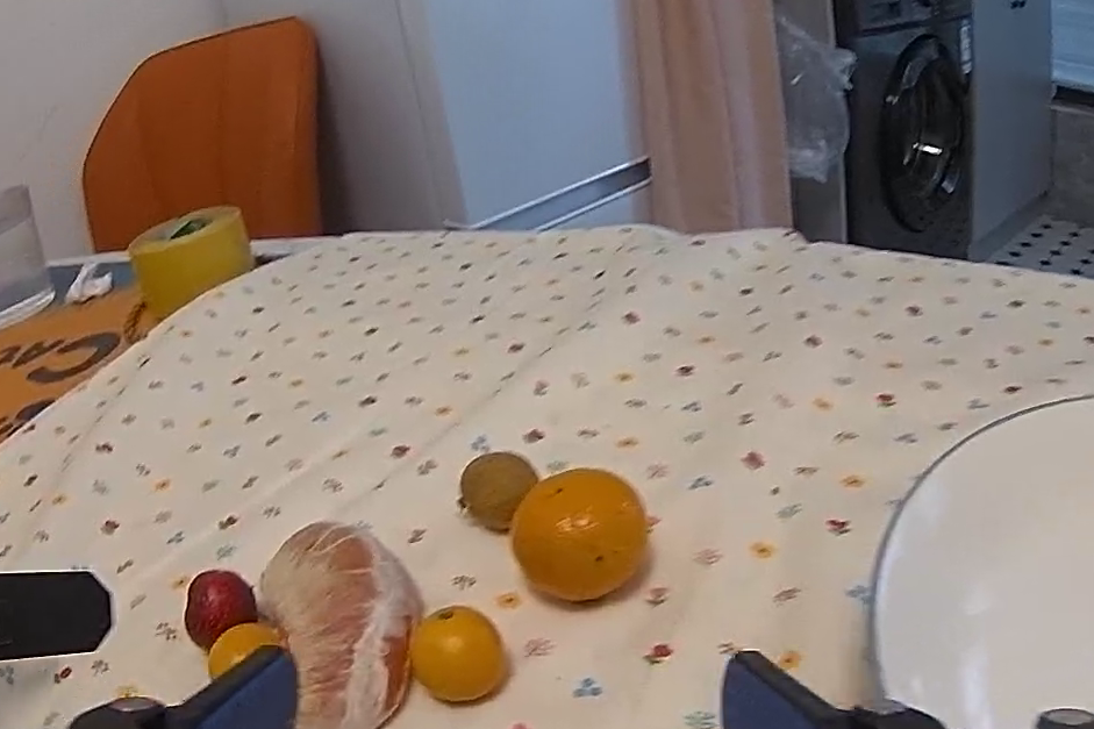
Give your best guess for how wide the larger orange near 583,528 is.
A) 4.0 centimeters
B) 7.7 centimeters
A)
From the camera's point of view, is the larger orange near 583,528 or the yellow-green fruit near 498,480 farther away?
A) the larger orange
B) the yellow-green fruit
B)
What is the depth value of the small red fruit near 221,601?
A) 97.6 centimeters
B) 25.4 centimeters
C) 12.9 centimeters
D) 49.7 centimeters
B)
